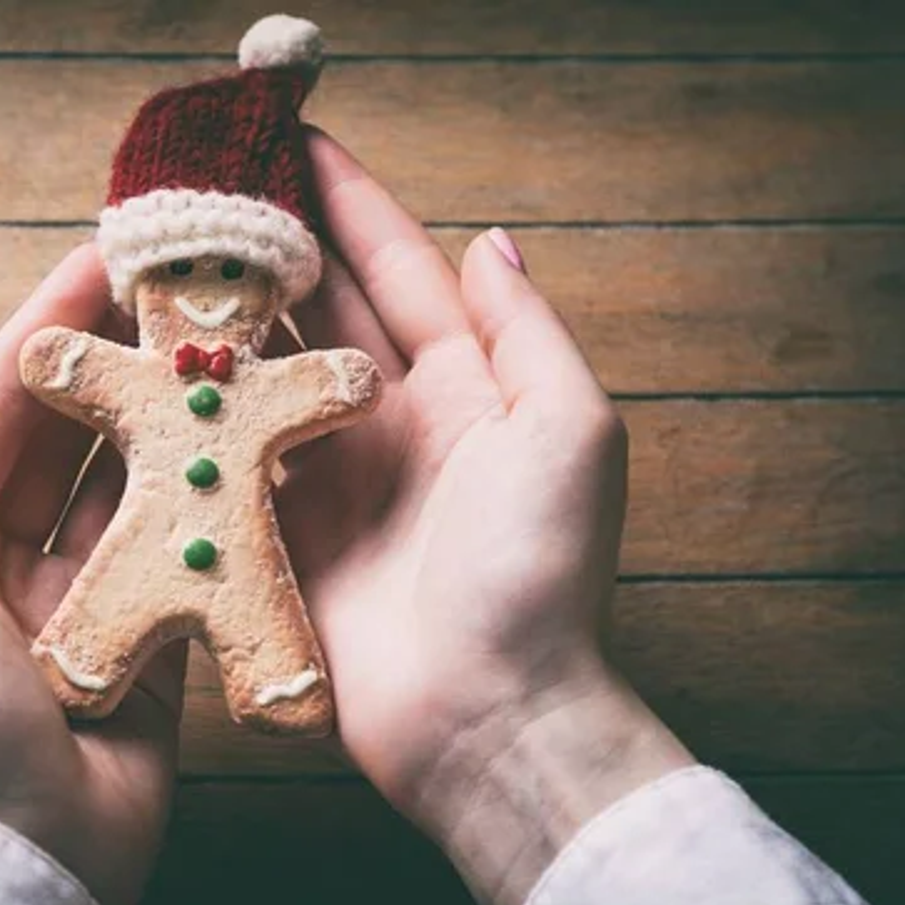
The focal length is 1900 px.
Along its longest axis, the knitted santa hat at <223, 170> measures 7.3 cm.
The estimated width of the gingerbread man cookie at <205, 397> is 7.4 cm.
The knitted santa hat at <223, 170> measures 4.9 cm across.
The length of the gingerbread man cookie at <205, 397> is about 14.9 cm.
